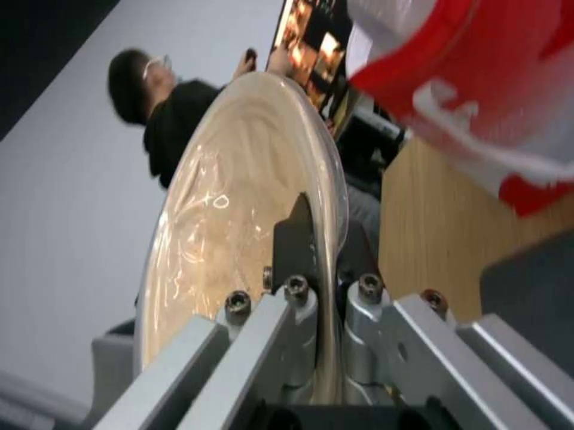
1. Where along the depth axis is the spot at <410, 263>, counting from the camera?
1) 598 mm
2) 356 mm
1
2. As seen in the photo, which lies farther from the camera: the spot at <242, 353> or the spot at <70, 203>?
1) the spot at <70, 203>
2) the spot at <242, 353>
1
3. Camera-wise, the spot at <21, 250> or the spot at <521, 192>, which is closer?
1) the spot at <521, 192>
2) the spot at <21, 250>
1
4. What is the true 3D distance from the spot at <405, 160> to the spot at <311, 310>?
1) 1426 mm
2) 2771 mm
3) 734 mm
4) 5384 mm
3
